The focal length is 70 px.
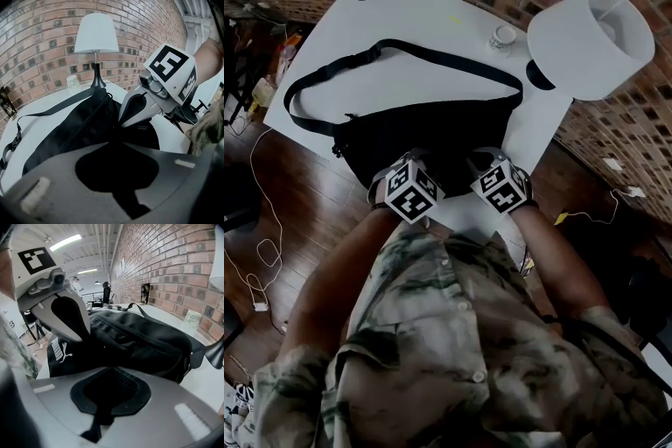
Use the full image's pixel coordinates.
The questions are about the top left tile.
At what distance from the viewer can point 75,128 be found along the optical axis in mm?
102

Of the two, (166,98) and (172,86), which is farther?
(166,98)

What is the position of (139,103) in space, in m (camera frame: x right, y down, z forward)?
(0.069, -0.020, 0.154)

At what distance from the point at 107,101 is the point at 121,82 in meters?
0.51

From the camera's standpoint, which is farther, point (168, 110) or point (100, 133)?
point (100, 133)

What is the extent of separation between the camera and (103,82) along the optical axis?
0.39 meters

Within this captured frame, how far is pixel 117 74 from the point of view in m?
0.52

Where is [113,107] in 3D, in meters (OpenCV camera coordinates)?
(0.003, -0.014, 0.176)

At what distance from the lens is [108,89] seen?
35.7 centimetres

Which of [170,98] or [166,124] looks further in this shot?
[166,124]

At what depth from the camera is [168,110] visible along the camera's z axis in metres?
0.09

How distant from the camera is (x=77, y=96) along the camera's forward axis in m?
0.27

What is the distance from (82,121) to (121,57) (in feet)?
1.86

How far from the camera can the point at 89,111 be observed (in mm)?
130

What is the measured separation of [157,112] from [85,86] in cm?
42.1

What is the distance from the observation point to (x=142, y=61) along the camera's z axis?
21.40 inches

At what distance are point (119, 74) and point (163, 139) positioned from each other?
0.56 metres
